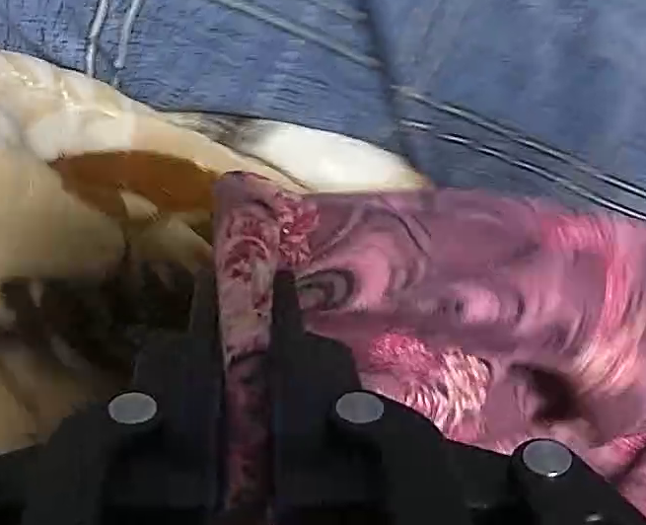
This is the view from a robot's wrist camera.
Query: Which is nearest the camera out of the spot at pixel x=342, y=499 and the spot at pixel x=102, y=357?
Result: The spot at pixel x=342, y=499.
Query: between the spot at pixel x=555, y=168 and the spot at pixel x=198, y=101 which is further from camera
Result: The spot at pixel x=555, y=168.
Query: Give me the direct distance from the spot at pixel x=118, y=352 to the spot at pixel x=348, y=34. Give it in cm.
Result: 15.5 centimetres.
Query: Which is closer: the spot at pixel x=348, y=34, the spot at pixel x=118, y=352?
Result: The spot at pixel x=118, y=352.
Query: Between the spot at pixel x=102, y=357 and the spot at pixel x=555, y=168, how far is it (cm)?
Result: 26.3 centimetres.
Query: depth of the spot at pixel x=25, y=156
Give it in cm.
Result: 19.4 centimetres.
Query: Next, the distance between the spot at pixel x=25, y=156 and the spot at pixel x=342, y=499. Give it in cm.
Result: 17.3 centimetres.
